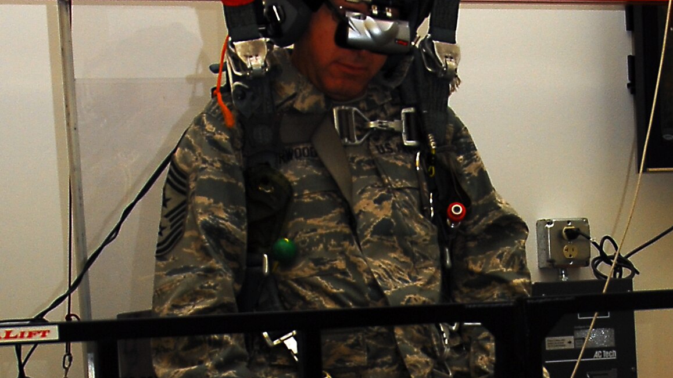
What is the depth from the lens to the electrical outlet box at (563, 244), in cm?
291.6
